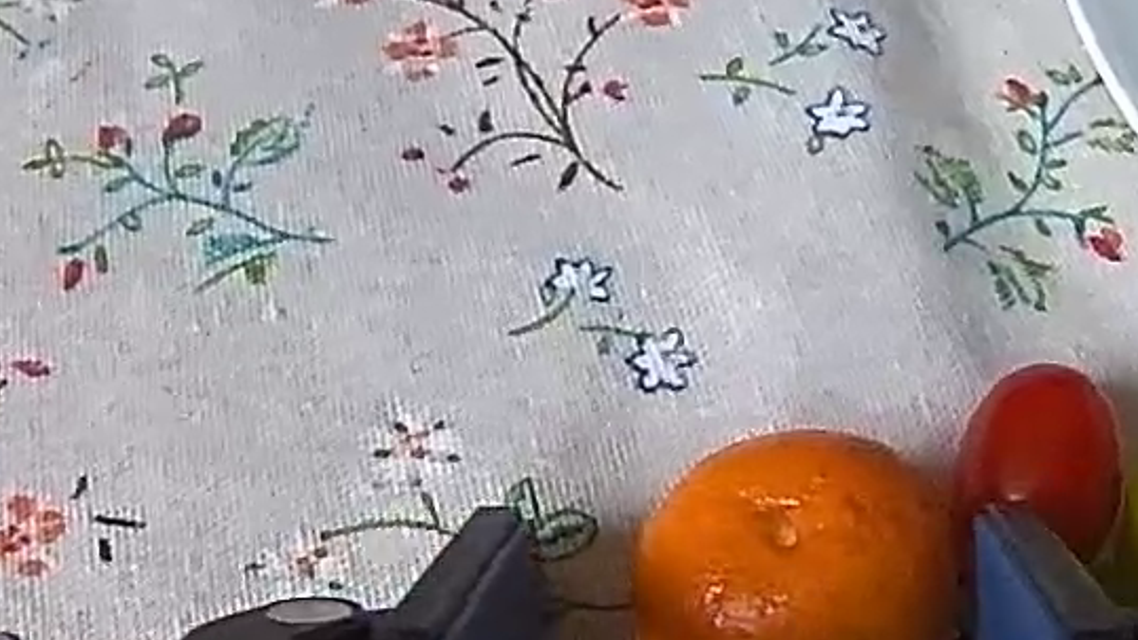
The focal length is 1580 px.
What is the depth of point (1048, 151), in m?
0.231
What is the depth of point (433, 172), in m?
0.209
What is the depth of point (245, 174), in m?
0.203
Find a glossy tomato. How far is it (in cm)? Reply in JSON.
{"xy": [1044, 465], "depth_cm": 17.4}
